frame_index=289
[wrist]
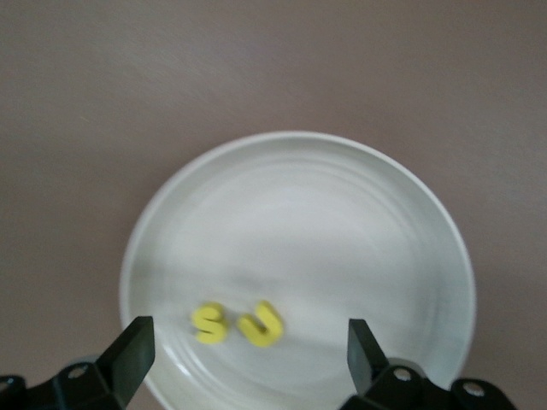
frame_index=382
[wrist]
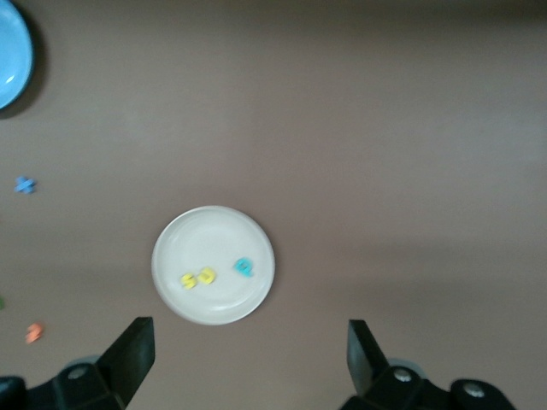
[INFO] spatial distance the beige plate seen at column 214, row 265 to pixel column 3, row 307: 0.387 m
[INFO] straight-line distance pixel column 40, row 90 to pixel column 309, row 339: 0.619 m
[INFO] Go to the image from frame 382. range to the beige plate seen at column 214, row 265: 0.563 m
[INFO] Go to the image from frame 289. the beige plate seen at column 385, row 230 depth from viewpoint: 0.196 m
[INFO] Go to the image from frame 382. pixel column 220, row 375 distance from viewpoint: 0.588 m
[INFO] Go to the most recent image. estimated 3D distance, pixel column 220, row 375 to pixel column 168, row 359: 0.098 m
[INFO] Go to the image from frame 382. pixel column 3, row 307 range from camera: 0.583 m
